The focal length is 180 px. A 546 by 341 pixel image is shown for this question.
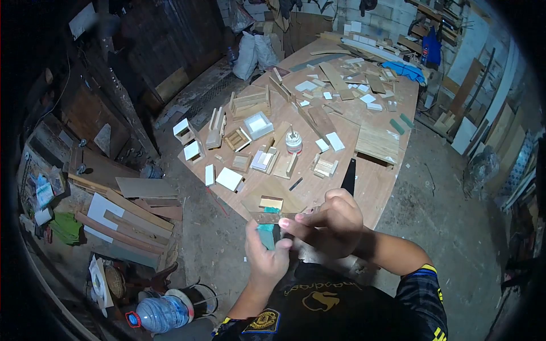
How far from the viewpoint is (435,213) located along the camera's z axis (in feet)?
4.412

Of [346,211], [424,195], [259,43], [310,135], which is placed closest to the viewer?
[346,211]

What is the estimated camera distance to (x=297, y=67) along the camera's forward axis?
1.259 metres

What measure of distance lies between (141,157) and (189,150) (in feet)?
8.064

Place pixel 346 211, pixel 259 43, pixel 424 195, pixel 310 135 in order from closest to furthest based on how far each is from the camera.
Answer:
pixel 346 211 → pixel 310 135 → pixel 424 195 → pixel 259 43

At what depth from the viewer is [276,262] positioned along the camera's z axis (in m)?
0.242

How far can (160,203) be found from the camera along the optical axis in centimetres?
149.3

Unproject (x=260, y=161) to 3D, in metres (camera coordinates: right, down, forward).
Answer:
(-0.113, -0.073, 0.874)

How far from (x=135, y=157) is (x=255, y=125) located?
9.365 ft

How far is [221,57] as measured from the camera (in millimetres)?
3569

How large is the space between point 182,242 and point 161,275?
0.436 meters

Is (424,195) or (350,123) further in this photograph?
(424,195)

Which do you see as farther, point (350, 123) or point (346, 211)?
point (350, 123)

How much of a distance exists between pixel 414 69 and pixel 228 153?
5.834 ft

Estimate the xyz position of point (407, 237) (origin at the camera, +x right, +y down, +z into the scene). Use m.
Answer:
(1.214, 0.591, 1.310)

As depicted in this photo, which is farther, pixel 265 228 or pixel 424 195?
pixel 424 195

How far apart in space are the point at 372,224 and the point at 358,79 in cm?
107.4

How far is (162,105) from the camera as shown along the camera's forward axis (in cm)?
268.7

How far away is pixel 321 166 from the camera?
862 mm

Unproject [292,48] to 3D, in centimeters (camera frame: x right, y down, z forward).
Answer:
(18.2, -226.0, 248.2)

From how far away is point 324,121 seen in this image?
0.967 m

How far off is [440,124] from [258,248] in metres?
2.831

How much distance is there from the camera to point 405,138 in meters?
0.862
